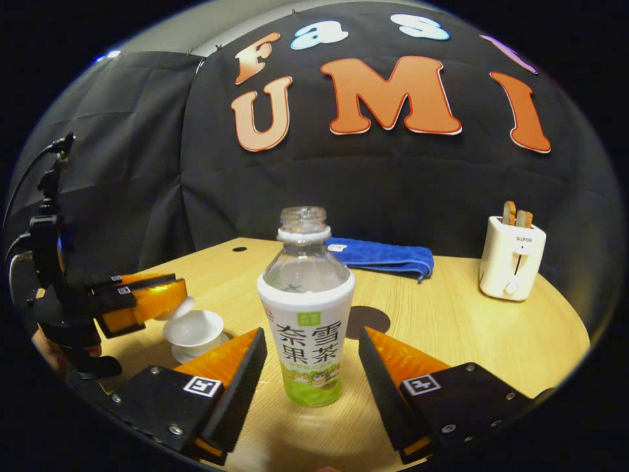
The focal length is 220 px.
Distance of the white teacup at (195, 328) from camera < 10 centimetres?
no

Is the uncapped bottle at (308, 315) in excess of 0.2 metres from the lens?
no

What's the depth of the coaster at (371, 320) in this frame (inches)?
11.0 inches

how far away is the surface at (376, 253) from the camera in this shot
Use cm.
45.8 centimetres

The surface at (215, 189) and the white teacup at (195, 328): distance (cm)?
65.5 centimetres

